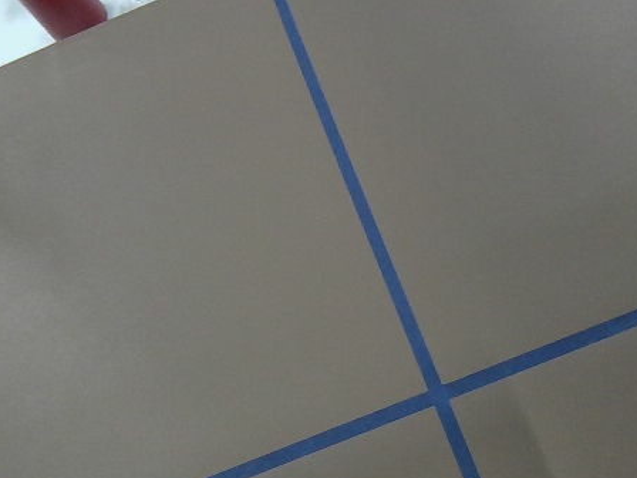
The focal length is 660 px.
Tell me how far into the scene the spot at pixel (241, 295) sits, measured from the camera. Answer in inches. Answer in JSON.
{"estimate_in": 18.7}
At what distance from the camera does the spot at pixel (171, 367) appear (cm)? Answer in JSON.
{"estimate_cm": 46.7}
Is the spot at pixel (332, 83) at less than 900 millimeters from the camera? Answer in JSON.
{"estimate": true}
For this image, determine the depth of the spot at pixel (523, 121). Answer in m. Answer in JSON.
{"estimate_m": 0.475}
